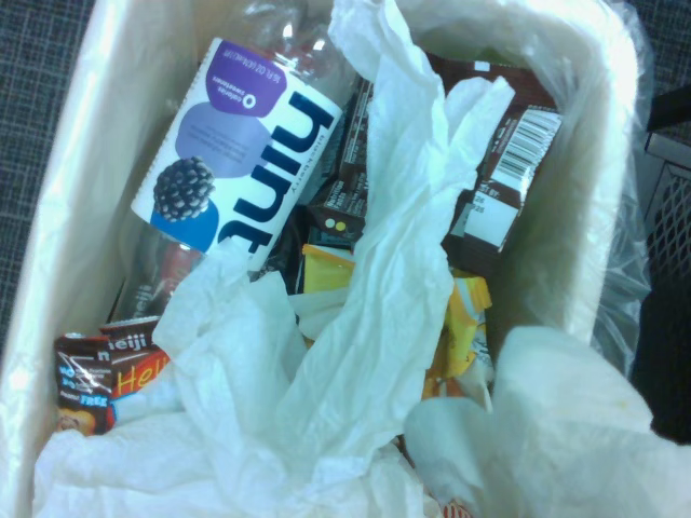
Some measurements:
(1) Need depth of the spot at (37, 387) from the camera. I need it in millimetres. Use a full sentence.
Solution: The camera is separated from the spot at (37, 387) by 286 millimetres.
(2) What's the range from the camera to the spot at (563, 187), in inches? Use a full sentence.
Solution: The spot at (563, 187) has a depth from the camera of 12.9 inches.
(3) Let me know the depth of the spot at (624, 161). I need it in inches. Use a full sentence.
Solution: Along the camera's viewing axis, the spot at (624, 161) is 11.8 inches out.
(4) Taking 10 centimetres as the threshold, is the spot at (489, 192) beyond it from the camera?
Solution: Yes
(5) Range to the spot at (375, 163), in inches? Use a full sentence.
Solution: The distance between the lens and the spot at (375, 163) is 12.5 inches.
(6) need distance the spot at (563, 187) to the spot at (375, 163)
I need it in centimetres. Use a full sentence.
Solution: The actual distance between the spot at (563, 187) and the spot at (375, 163) is close to 9.6 centimetres.
